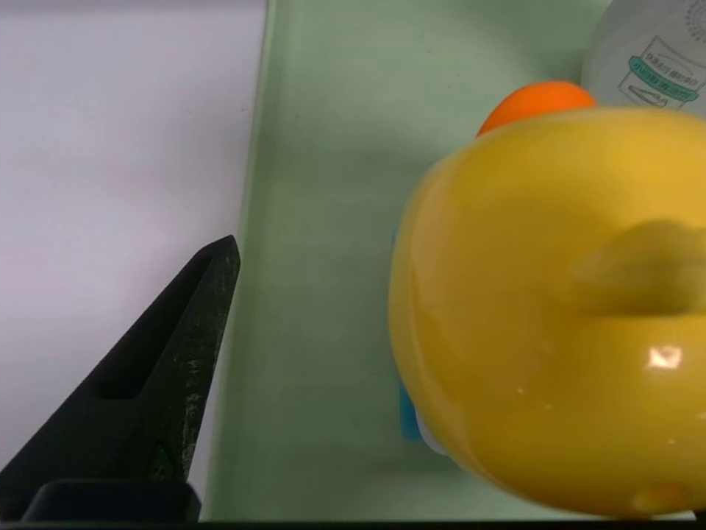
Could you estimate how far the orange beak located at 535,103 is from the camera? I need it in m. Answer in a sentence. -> The estimated depth of the orange beak located at 535,103 from the camera is 0.067 m.
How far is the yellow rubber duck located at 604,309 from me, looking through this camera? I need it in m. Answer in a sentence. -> The z-distance from the camera to the yellow rubber duck located at 604,309 is 0.039 m.
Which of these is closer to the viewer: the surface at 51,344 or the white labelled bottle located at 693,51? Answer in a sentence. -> Of the white labelled bottle located at 693,51 and the surface at 51,344, the one nearer the lens is the white labelled bottle located at 693,51.
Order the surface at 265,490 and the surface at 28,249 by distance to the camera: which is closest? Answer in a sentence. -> Between the surface at 265,490 and the surface at 28,249, the one closer to the camera is the surface at 265,490.
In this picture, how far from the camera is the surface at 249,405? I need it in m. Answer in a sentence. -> Measured from the camera, the surface at 249,405 is 0.159 m away.
